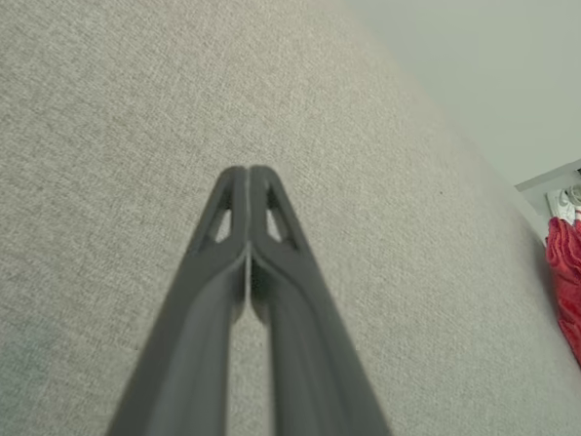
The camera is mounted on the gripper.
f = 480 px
Operator: So how far away from us is the spot at pixel [101, 144] in this picture?
Robot: Around 17 cm
Operator: what depth is the spot at pixel [329, 16] at
Robot: Around 38 cm
Operator: Checking: how far is the spot at pixel [451, 433] from my camera right now?
Robot: Around 29 cm
Operator: For this image, is the camera closer to the spot at pixel [266, 183] or not, when compared with the spot at pixel [68, 376]? Yes or no?
Robot: Yes
Operator: Need depth of the spot at pixel [93, 382] from the camera.
Robot: Around 16 cm
Operator: Could you estimate how far the spot at pixel [113, 336] is from the camera?
Robot: Around 16 cm
Operator: How distant is the spot at pixel [113, 336] from the spot at pixel [329, 16]?
Robot: Around 31 cm
